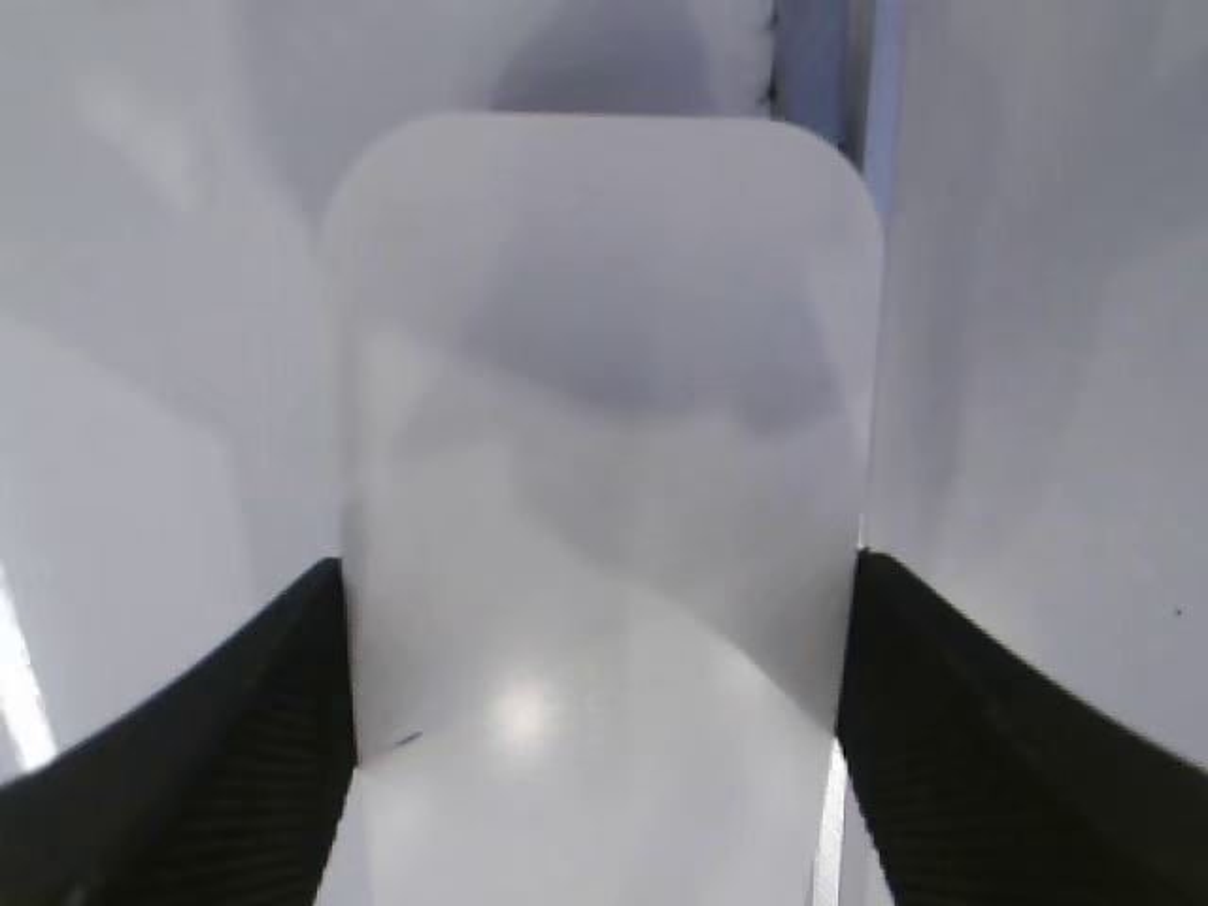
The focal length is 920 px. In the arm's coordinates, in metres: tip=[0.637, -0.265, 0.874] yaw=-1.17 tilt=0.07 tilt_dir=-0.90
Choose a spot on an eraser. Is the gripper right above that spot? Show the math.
Eraser: pixel (601, 435)
Where the gripper would land: (599, 612)
Gap right in the image ≈ 0.000 m
Gap up in the image ≈ 0.027 m
Image right, in the arm's axes = (cos(yaw), sin(yaw)) = (cos(-1.17), sin(-1.17)) = (0.390, -0.921)
Image up, in the arm's axes = (-sin(yaw), cos(yaw)) = (0.921, 0.390)
Move = gap right * image right + gap up * image up = 0.000 * (0.390, -0.921) + 0.027 * (0.921, 0.390) = (0.025, 0.011) m
Target = tip + move = (0.637, -0.265) + (0.025, 0.011) = (0.662, -0.254) m
Length of the move = sqrt(0.025^2 + 0.011^2) = 0.027 m
Lined up (within 0.02 m)? 0.027 >= 0.02, so no
